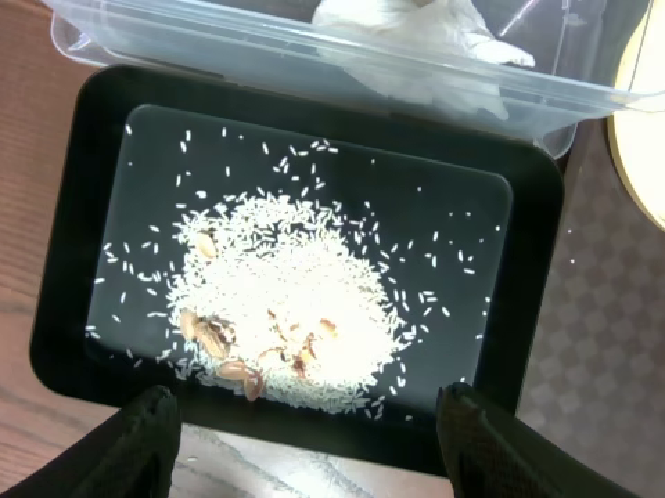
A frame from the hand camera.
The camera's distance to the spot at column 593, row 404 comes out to 0.290 metres.
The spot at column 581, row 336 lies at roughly 0.290 metres from the camera.
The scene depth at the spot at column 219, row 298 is 0.278 metres.
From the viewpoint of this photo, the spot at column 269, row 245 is 0.279 metres away.
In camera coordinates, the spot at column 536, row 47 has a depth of 0.284 metres.
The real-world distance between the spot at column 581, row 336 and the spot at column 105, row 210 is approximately 0.309 metres.
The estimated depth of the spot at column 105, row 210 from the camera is 0.275 metres.
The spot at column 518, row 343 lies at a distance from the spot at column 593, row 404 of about 0.076 metres.
